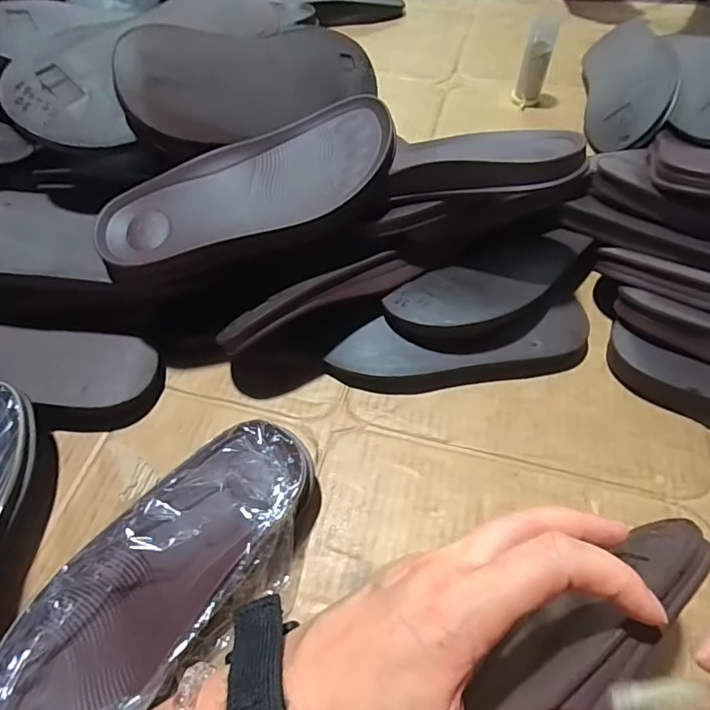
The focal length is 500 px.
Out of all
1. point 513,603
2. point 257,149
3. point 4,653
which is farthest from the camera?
point 257,149

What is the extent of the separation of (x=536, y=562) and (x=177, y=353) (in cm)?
27.4

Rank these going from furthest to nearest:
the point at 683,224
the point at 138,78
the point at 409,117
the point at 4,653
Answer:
the point at 409,117
the point at 683,224
the point at 138,78
the point at 4,653

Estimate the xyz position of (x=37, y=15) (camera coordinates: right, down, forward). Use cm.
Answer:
(-23.0, -24.5, 35.9)

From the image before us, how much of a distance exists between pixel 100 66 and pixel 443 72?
0.432 m

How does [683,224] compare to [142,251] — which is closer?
[142,251]

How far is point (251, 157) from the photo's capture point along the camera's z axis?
338 mm

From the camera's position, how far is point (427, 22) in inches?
27.71

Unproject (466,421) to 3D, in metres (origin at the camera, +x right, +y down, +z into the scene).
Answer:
(0.074, 0.044, 0.330)

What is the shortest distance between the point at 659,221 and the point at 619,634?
31.5 centimetres

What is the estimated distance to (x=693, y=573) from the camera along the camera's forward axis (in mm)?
194

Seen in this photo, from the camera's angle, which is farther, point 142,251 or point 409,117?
point 409,117

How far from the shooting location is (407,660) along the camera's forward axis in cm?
17.0

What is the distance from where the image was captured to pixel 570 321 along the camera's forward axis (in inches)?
14.04

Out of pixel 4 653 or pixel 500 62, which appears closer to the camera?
pixel 4 653

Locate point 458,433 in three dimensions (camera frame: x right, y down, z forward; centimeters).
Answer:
(6.8, 5.1, 32.5)

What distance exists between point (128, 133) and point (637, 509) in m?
0.393

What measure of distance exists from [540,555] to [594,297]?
11.04 inches

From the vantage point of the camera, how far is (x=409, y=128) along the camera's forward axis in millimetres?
538

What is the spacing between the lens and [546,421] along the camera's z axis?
1.082 feet

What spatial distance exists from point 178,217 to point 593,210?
0.313m

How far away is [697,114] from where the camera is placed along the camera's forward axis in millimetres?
448

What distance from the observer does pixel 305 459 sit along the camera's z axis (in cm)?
28.3
